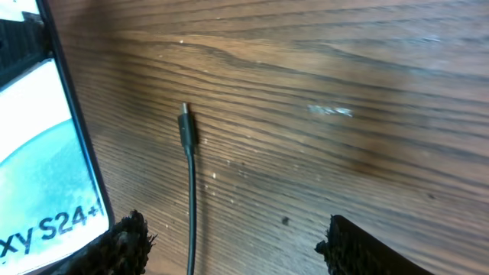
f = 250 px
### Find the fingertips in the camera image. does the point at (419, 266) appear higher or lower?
lower

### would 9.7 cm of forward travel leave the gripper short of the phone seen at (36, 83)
no

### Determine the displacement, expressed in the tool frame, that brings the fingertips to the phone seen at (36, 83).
left: 10.2 cm, then up: 4.4 cm, then forward: 4.9 cm

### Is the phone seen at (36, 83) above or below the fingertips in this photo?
above

